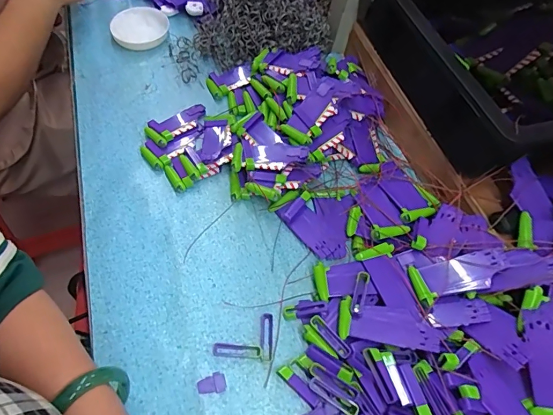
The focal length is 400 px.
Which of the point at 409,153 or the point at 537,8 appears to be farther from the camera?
the point at 537,8

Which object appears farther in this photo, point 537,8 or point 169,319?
point 537,8

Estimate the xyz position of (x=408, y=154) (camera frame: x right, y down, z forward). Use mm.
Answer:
(163, -69, 522)

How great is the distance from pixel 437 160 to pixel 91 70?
500mm

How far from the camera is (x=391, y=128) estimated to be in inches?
21.70

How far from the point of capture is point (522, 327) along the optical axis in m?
0.384

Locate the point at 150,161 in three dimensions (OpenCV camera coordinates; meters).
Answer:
(-0.164, -0.060, 0.495)

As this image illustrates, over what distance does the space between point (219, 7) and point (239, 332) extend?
0.484 m

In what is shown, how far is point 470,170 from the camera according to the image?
0.447 m

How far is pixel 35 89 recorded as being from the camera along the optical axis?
0.644 metres

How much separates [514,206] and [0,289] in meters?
0.494

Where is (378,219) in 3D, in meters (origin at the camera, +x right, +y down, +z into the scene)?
(0.113, 0.013, 0.472)

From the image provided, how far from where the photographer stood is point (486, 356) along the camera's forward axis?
392 mm

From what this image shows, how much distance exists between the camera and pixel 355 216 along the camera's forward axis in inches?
18.60

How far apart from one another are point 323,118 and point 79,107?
1.132 feet

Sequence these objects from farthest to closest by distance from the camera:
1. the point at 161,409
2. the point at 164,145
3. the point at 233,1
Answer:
the point at 233,1 → the point at 164,145 → the point at 161,409

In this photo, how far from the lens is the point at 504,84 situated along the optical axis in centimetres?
52.1

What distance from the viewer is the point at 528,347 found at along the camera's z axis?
1.235ft

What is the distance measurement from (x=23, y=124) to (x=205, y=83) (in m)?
0.338

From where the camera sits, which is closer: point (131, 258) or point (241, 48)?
point (131, 258)

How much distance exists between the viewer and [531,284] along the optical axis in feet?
1.309

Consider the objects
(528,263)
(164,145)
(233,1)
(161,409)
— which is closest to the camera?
(161,409)

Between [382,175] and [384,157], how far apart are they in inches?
1.95
